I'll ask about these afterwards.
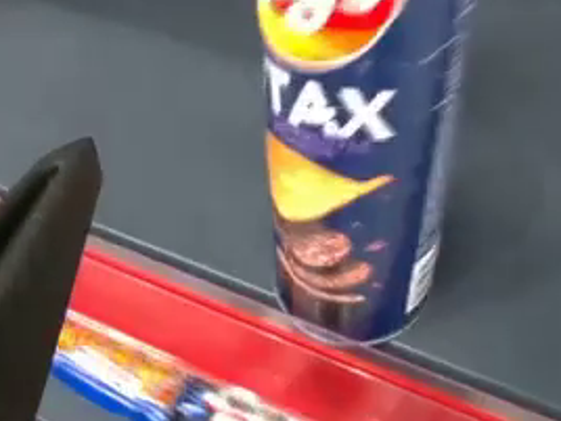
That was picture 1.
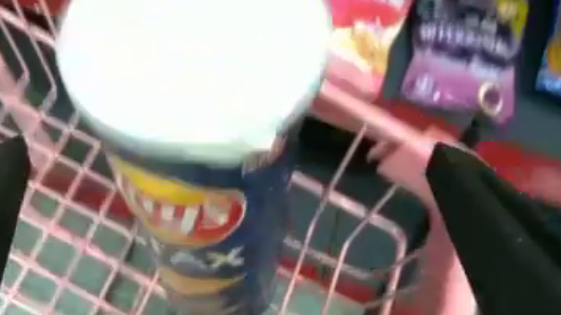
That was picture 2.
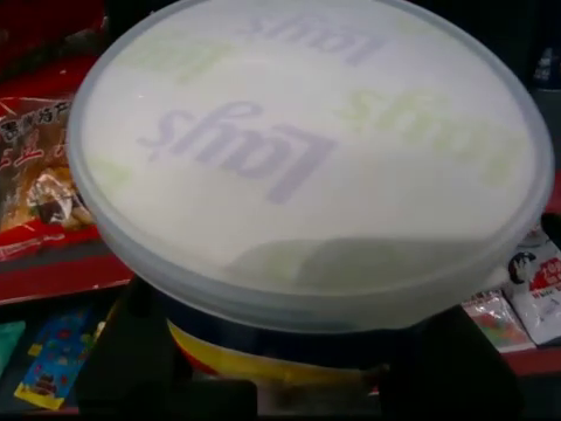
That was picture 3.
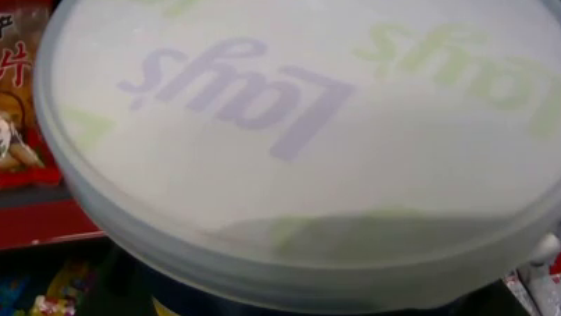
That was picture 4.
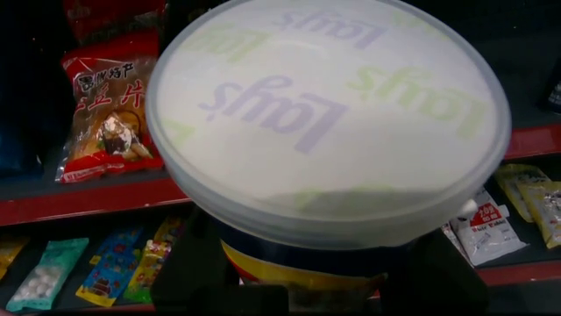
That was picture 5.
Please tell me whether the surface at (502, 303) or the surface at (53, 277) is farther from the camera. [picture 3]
the surface at (502, 303)
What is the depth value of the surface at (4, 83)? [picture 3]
48.4 centimetres
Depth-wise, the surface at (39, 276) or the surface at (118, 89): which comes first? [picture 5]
the surface at (118, 89)
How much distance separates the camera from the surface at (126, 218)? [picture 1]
30.4 centimetres
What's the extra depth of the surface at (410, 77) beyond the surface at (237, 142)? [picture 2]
39.5 centimetres
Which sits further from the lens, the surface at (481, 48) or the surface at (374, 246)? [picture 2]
the surface at (374, 246)
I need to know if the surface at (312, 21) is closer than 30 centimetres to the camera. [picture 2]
yes
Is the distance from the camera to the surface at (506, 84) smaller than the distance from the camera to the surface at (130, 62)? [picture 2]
no
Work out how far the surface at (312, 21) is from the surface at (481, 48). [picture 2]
45.7 centimetres
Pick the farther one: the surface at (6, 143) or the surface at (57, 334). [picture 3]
the surface at (57, 334)
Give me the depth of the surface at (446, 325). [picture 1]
26.4 centimetres
